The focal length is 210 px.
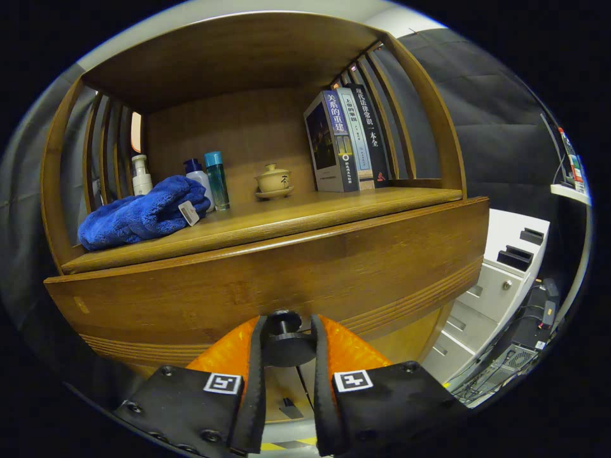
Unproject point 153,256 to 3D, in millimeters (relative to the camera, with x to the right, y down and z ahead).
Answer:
(-141, 28, 155)

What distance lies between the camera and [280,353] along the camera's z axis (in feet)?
0.382

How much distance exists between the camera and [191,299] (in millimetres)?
140

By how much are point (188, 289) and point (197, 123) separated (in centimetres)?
54.1

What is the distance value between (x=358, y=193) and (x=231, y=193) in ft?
1.115

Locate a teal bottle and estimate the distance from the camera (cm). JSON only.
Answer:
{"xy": [217, 179], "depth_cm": 42.4}

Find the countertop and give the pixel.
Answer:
[322,206]

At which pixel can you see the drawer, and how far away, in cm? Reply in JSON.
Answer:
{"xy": [271, 280], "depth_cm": 15.4}

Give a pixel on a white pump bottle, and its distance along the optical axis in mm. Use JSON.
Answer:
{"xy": [140, 175], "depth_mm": 351}

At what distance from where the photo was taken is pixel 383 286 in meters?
0.187

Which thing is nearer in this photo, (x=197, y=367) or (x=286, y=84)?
(x=197, y=367)

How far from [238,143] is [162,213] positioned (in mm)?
379

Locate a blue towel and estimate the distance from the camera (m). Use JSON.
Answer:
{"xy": [144, 217], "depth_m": 0.174}

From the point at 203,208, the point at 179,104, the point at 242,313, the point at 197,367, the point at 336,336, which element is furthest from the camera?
the point at 179,104

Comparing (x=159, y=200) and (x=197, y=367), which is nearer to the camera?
(x=197, y=367)

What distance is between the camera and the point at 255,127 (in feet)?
1.632

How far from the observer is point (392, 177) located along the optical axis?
15.66 inches

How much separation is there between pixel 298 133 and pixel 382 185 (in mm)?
295

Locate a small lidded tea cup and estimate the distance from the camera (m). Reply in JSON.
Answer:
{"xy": [273, 181], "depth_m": 0.452}

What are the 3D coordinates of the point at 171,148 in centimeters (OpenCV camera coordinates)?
(-36.2, -26.2, 44.8)

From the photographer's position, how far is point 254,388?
5.8 cm

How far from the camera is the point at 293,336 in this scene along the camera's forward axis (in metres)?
0.118

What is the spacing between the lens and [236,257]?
0.477ft
